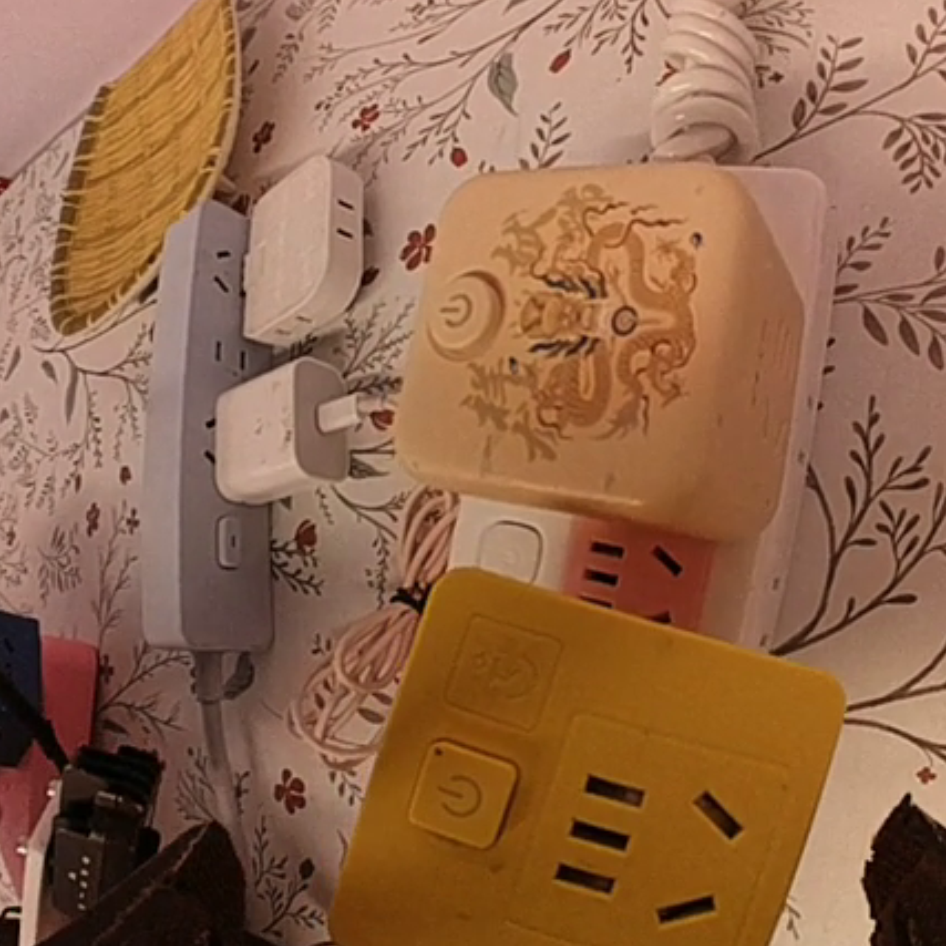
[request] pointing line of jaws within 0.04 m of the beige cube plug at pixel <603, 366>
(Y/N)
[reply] N
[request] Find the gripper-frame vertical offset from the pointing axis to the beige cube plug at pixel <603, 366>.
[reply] up 0.057 m
